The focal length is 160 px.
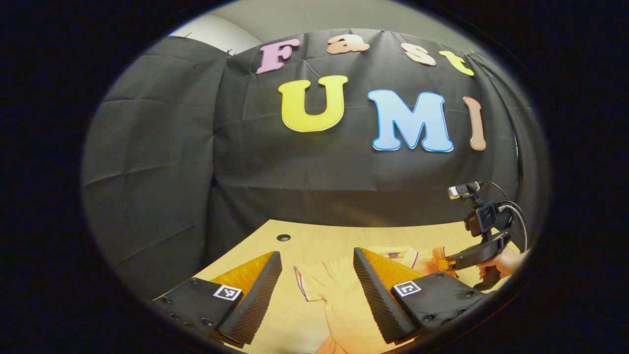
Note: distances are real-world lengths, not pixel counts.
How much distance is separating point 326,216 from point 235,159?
0.607 meters

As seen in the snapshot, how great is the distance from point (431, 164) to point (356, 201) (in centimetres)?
38.3

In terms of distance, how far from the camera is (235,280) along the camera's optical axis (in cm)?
7.7

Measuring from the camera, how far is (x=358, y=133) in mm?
629

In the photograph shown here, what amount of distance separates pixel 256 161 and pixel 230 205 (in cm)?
37.6

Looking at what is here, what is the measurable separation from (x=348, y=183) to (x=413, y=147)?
340 millimetres

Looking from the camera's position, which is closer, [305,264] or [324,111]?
[305,264]

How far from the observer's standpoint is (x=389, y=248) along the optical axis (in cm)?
44.9

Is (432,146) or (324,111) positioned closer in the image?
(432,146)

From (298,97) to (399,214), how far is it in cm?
78.5

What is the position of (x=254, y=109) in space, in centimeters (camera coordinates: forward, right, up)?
(74.3, -33.0, 44.7)

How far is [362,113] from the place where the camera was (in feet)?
2.009

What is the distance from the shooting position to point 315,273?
37.7cm

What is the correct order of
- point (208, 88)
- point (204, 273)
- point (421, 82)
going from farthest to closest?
point (208, 88)
point (421, 82)
point (204, 273)

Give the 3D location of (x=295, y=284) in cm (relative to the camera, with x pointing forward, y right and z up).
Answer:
(32.7, -5.0, -31.0)

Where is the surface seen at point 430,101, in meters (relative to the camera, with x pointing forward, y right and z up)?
(0.479, 0.530, 0.416)

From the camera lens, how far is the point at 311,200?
71.6 centimetres

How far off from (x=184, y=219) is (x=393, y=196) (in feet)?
3.509

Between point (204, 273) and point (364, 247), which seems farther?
point (364, 247)

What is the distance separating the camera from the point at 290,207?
29.64 inches

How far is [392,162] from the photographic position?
0.596 metres

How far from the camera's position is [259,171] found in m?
0.774

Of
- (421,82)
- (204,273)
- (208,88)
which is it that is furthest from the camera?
(208,88)
